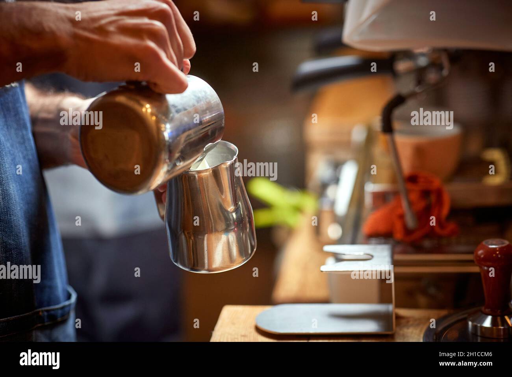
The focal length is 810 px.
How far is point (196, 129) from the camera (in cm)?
68.9
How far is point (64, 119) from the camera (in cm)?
90.9
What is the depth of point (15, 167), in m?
0.874
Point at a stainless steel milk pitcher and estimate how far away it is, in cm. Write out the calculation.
Pixel: (149, 134)
Opposite edges: (85, 160), (221, 105)
Span in pixels = sqrt((221 - 85)^2 + (160 - 105)^2) = 147 px
Real span: about 12.0 cm
Distance = focal length * real span / span in pixels = 810 * 12.0 / 147 = 66.1 cm
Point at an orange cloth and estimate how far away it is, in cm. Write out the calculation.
Pixel: (423, 208)
Opposite edges: (363, 232), (448, 197)
Span in pixels = sqrt((448 - 363)^2 + (232 - 197)^2) = 92 px
Real span: about 12.2 cm
Distance = focal length * real span / span in pixels = 810 * 12.2 / 92 = 107.4 cm
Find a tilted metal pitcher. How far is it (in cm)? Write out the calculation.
Pixel: (210, 214)
Opposite edges: (208, 272), (216, 143)
Span in pixels = sqrt((216 - 208)^2 + (272 - 143)^2) = 129 px
Real span: about 11.8 cm
Distance = focal length * real span / span in pixels = 810 * 11.8 / 129 = 74.1 cm
